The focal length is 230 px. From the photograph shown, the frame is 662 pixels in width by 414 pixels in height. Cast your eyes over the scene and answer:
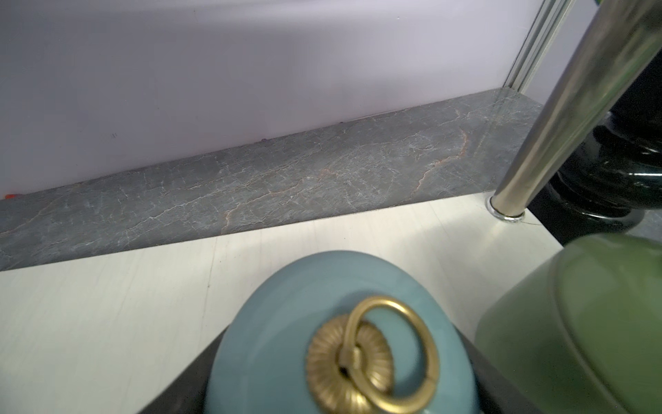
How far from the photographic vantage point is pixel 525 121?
429mm

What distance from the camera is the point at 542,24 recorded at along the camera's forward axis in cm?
47.1

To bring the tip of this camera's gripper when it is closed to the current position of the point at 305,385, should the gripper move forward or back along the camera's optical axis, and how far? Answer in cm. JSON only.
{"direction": "back", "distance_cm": 3.9}

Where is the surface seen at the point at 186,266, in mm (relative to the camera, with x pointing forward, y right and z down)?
(172, -109, 43)

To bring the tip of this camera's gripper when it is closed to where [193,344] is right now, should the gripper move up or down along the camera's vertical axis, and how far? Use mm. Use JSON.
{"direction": "down", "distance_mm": 29}

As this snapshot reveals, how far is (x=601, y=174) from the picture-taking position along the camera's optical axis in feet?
0.669

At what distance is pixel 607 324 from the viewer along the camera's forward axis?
69mm

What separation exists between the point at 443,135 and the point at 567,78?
270 millimetres

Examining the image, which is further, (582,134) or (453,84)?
(453,84)

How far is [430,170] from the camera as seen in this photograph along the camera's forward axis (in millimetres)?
340

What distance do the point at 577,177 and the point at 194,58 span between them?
458mm

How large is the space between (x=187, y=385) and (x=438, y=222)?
188mm

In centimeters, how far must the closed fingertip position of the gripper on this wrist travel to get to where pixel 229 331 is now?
4.5

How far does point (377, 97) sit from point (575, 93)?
0.352 m

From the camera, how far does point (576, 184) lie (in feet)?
0.720

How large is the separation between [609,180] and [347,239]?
233 mm

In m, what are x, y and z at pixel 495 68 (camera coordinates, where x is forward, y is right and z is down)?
(0.524, 0.364, -0.287)

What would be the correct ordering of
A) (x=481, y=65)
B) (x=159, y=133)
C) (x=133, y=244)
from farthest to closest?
(x=481, y=65), (x=159, y=133), (x=133, y=244)

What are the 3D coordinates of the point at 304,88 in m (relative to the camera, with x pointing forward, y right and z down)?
(0.395, -0.050, -0.184)

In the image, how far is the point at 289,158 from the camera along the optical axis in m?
0.361

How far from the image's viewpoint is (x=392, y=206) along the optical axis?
0.975 ft

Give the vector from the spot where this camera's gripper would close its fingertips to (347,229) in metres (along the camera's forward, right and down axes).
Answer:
(0.097, 0.011, -0.031)

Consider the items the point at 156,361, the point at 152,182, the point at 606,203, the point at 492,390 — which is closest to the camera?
the point at 492,390

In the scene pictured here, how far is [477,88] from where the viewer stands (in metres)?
0.538

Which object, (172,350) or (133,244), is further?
(133,244)

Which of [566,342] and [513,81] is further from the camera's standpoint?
[513,81]

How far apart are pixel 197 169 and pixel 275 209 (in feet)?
0.490
